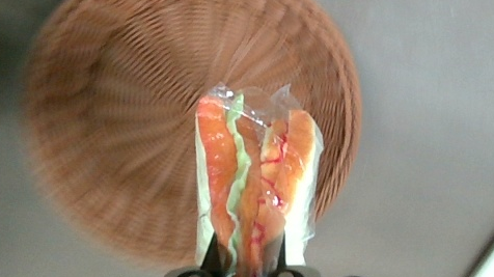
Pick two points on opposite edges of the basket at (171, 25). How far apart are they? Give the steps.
Actual size ≈ 28.5 cm
Edges: (33, 159), (345, 44)
Size in the image = √((345 − 33)² + (159 − 44)²) = 333 px
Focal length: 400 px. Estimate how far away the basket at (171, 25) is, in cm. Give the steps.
Distance from the camera = focal length × actual size ÷ size in the image = 400 × 28.5 ÷ 333 = 34.2 cm
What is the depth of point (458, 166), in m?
0.462
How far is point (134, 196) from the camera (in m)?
0.393
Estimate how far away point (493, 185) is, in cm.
47.5
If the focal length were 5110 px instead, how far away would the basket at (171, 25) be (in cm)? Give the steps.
Distance from the camera = focal length × actual size ÷ size in the image = 5110 × 28.5 ÷ 333 = 437.3 cm
